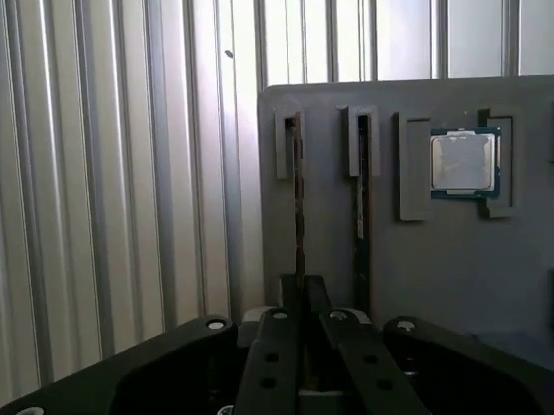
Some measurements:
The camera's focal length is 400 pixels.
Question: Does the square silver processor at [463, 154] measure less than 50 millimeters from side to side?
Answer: yes

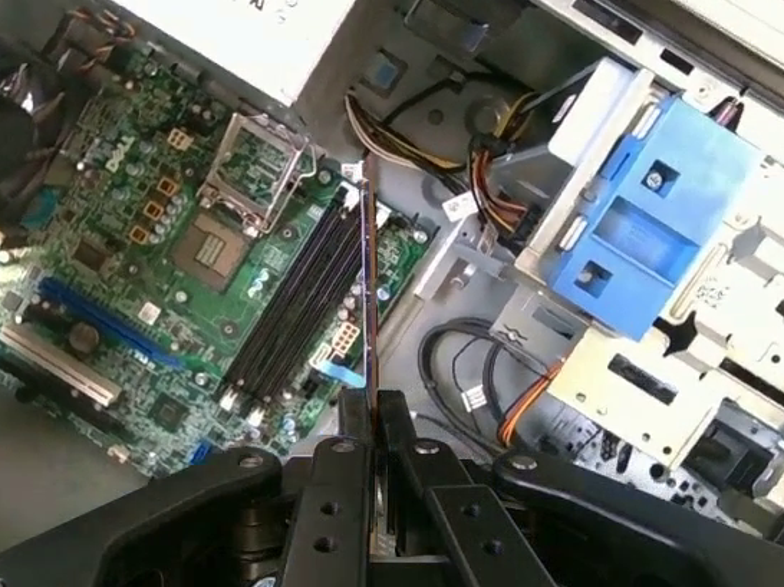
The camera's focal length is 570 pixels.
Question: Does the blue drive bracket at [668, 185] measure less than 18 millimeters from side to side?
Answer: no

